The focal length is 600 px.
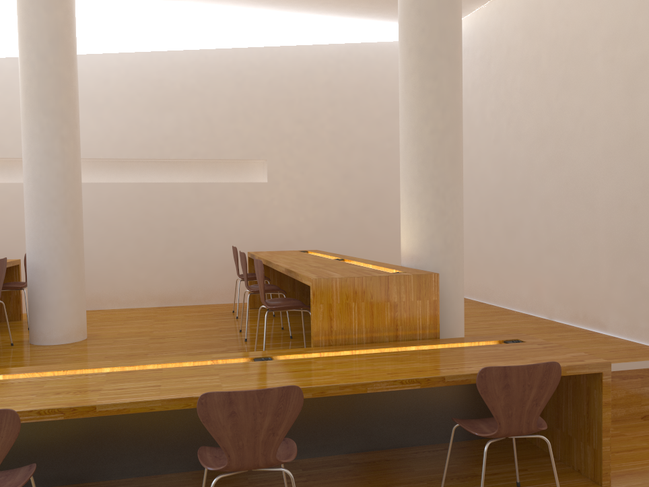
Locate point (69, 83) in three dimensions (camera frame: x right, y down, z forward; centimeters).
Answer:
(-200, -125, 467)

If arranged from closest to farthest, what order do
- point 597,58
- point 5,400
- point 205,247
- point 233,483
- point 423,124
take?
point 5,400 < point 233,483 < point 423,124 < point 597,58 < point 205,247

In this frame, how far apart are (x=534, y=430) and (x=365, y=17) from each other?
546 centimetres

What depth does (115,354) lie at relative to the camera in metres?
4.24

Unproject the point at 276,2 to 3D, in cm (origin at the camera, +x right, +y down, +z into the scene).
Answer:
(-50, -252, 625)

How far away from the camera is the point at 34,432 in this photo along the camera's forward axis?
293cm

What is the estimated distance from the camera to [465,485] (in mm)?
2911

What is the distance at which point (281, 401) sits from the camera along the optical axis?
2189 millimetres

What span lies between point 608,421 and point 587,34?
10.8 feet

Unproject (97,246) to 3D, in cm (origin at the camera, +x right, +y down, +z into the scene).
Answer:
(-247, 4, 647)

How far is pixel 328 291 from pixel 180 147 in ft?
12.9

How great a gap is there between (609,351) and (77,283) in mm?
3993

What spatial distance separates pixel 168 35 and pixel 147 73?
537 mm

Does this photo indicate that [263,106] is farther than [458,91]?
Yes

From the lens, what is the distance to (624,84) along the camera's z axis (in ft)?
14.6

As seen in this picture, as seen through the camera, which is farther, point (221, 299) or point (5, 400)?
point (221, 299)

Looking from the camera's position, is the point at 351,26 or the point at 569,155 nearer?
the point at 569,155

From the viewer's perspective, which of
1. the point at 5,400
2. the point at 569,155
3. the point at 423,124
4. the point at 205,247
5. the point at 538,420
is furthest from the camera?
the point at 205,247

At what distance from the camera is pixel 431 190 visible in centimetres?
392

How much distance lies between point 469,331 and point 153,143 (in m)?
3.94

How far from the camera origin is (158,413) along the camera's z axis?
10.1ft

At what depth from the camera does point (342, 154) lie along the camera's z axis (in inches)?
279

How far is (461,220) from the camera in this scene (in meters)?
4.02
